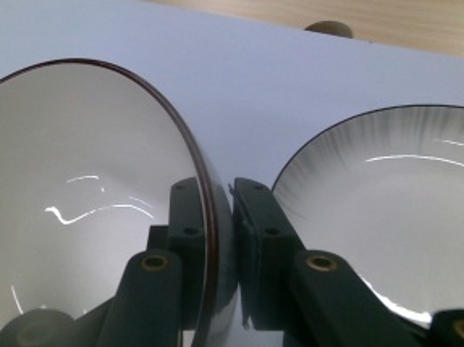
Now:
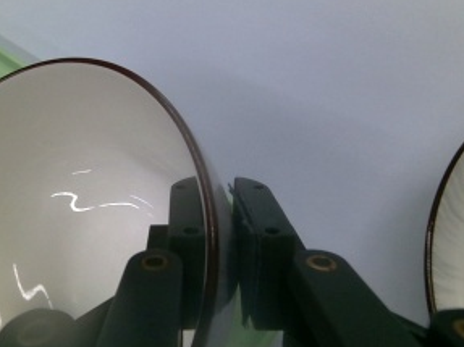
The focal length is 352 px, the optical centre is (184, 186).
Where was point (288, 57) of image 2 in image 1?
[201, 127]
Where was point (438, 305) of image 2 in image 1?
hidden
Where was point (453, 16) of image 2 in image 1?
[296, 98]
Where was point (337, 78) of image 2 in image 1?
[229, 138]
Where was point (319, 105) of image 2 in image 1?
[219, 156]
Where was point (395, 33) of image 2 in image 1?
[263, 109]
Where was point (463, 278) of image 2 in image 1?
hidden
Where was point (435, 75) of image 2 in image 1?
[286, 133]
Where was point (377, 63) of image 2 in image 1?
[253, 128]
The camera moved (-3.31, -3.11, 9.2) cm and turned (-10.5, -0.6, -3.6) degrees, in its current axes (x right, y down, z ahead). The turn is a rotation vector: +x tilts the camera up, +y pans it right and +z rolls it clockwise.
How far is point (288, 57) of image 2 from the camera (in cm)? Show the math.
Same point in image 1: (201, 127)
Lens distortion: small
With the camera's turn undone = (201, 127) rotated by (10.5, 0.6, 3.6) degrees = (212, 59)
Shift in x = 212 − 288 = -76 px
Pixels from centre = 212 − 184 = 28 px
Depth = (focal length × move right − pixels from centre × move ahead) ÷ shift = (352 × (-3.31) − 28 × 9.2) ÷ (-76) = (-1165.12 − 257.6) ÷ (-76) = -1422.72 ÷ (-76) = 18.7 cm
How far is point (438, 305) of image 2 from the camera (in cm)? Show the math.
Same point in image 1: hidden, so can't triangulate
Estimated depth ≈ 11.5 cm
